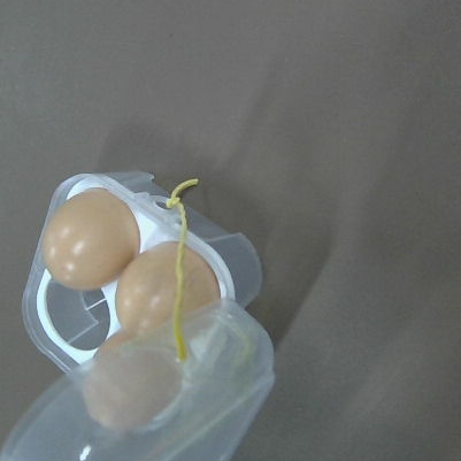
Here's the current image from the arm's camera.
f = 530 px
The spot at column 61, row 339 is 3 cm above the table.
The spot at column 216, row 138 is 0 cm above the table.
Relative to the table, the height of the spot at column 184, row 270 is 4 cm.
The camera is 21 cm above the table.
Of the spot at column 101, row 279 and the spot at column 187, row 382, the spot at column 187, row 382 is higher.
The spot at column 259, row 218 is 0 cm above the table.
